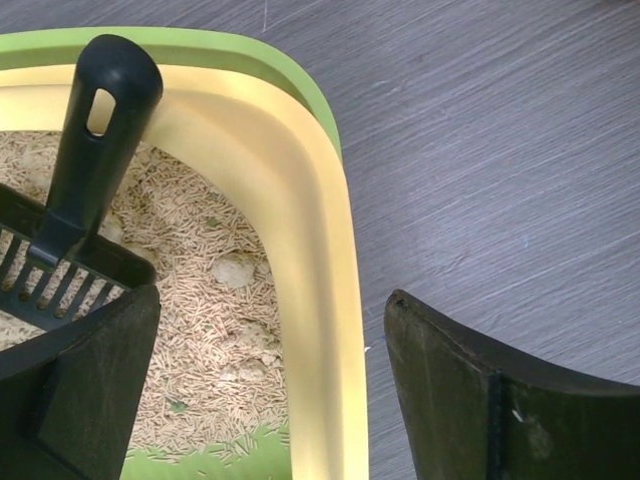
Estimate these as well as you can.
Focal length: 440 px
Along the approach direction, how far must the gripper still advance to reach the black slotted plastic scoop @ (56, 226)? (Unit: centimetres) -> About 2.8 cm.
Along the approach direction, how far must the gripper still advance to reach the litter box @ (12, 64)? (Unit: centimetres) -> About 11.7 cm.
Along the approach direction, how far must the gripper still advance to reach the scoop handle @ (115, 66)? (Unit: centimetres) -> About 2.3 cm.
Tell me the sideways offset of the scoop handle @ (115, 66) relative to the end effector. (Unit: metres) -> 0.038 m to the left.
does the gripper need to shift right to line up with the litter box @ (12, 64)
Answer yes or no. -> No.
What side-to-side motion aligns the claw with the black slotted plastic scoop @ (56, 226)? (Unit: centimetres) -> 8.1 cm to the left.
